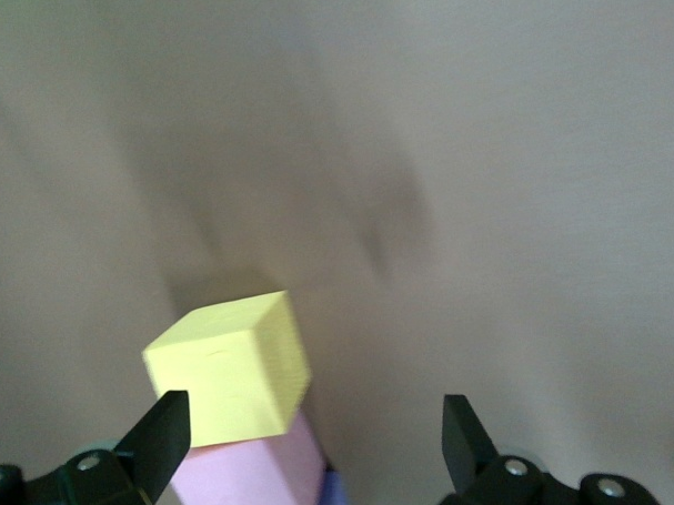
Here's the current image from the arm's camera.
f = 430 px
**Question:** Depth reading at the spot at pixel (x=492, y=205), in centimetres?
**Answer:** 21.7 cm

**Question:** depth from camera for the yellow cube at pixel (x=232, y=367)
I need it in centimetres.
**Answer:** 20.8 cm

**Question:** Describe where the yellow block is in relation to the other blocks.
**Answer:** On top of the pink block

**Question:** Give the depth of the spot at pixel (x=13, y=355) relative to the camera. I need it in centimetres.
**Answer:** 32.8 cm

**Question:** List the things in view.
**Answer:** Yellow, pink and blue blocks, black gripper fingers, pale surface

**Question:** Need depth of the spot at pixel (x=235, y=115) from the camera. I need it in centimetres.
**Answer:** 23.7 cm

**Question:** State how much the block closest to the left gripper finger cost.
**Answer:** I can't tell what the block cost from a photo.

